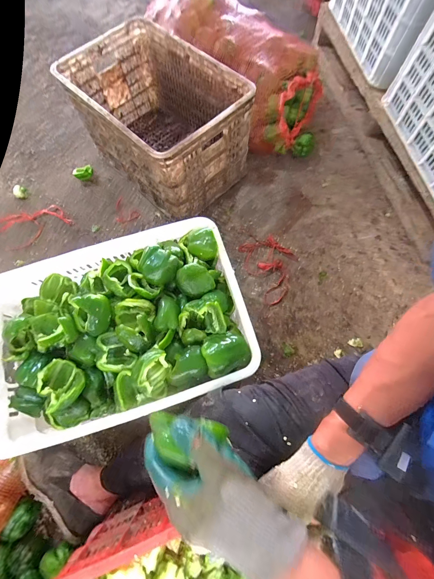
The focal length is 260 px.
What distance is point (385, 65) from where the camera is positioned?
83.7cm

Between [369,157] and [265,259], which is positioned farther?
[369,157]

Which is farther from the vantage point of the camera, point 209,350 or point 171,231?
point 171,231

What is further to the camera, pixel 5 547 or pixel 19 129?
pixel 19 129

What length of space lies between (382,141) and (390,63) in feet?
0.709

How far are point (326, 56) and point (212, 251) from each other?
114.9cm

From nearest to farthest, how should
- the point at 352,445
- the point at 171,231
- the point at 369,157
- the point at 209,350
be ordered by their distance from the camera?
the point at 352,445 < the point at 209,350 < the point at 171,231 < the point at 369,157

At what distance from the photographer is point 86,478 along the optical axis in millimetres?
604

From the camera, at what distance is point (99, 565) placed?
0.417m

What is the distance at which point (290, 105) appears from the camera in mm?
900

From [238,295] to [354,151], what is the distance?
846 millimetres

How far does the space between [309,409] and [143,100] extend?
3.847 feet

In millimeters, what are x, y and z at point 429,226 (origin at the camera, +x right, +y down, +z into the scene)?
(645, -192, 795)

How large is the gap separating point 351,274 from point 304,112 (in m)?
0.625

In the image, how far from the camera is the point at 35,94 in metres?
1.115

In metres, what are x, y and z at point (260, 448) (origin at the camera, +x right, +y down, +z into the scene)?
(0.067, 0.244, 0.404)

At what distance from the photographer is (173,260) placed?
0.540m

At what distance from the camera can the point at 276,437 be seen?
403 millimetres

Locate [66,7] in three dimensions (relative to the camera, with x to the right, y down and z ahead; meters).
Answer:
(-0.723, -1.358, 1.262)

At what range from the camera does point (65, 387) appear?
1.735 feet

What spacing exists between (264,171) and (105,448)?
101.5 cm

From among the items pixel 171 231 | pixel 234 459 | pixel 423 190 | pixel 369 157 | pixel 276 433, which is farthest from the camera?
pixel 369 157

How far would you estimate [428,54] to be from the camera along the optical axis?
2.263 ft
